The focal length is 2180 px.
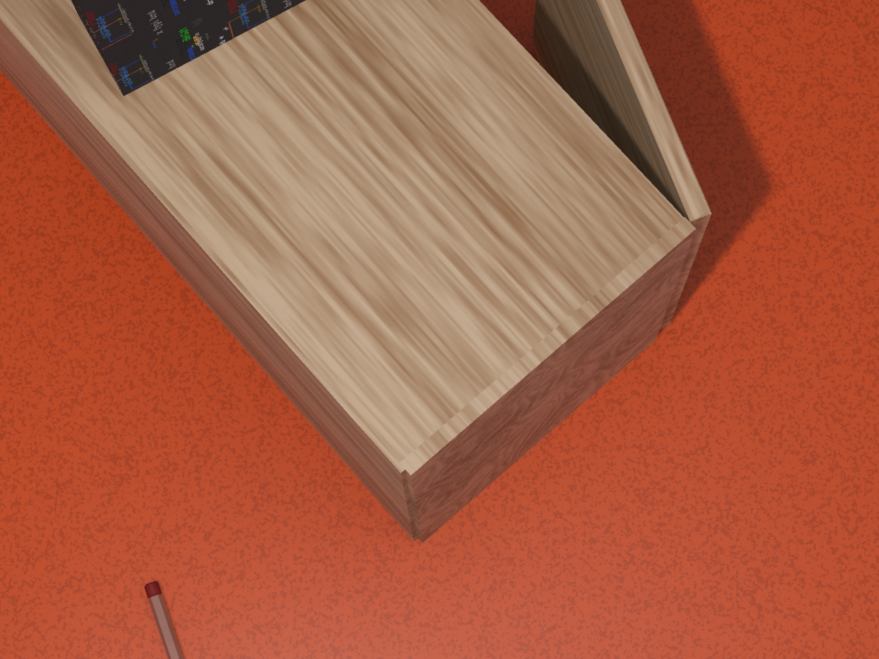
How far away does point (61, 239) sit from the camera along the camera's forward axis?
63.55 inches

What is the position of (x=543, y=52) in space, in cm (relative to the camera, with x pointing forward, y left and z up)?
(160.3, -7.7, 20.4)

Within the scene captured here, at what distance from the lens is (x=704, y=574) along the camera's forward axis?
1.55 meters

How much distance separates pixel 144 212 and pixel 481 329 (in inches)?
11.85

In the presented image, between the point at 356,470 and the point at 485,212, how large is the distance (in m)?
0.30

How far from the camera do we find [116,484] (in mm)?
1571

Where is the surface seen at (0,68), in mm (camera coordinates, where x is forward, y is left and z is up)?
(1629, 329, 196)

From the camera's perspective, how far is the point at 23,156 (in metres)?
1.63

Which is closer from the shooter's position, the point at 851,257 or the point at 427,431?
the point at 427,431

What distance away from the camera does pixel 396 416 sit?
128.0cm

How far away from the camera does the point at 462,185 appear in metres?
1.31

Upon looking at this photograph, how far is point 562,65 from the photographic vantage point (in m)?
1.54

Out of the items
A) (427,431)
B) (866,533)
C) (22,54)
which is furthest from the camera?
(866,533)

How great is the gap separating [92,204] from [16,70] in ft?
0.45

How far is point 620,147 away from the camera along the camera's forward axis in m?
1.44

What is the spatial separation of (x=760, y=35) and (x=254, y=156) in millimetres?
495

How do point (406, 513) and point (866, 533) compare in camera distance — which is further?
point (866, 533)

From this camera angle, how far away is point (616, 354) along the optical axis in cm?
149.9

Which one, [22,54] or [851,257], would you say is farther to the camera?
[851,257]

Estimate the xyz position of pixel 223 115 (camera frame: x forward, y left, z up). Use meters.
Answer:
(1.324, 0.131, 0.130)

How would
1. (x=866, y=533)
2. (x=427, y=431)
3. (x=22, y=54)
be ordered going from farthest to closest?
(x=866, y=533) > (x=22, y=54) > (x=427, y=431)

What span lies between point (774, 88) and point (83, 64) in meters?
0.56

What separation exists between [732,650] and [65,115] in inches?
23.35
